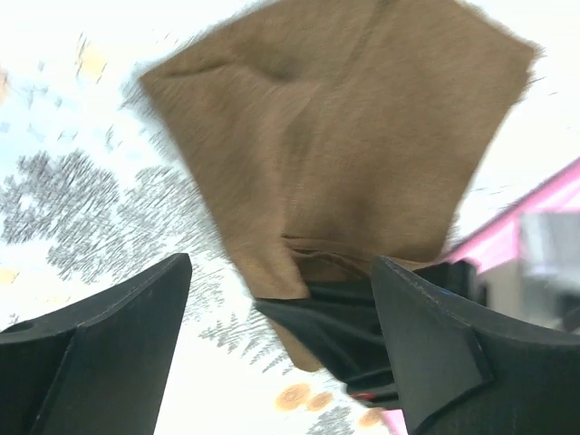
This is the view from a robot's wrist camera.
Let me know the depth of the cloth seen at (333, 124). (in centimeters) ~21.2 cm
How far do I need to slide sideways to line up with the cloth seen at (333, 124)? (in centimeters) Right 3.1 cm
